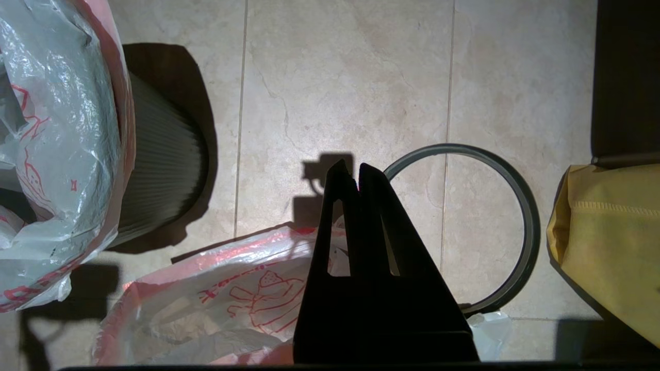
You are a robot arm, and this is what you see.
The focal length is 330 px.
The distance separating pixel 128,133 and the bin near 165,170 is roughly 14.1 cm.
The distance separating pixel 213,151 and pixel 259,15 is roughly 21.0 cm.
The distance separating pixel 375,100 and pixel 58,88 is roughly 36.5 cm.
